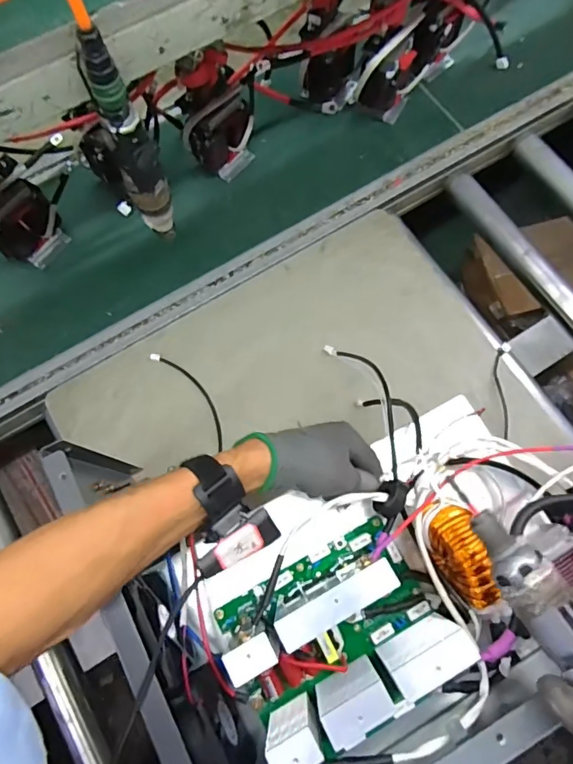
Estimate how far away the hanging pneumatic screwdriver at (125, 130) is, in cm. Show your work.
Opposite edges: (76, 37), (174, 231)
Real span across the view ≈ 21.3 cm
Span in pixels = sqrt((174 - 76)^2 + (231 - 37)^2) = 217 px
Focal length ≈ 470 px
Distance = focal length * real span / span in pixels = 470 * 21.3 / 217 = 46.1 cm
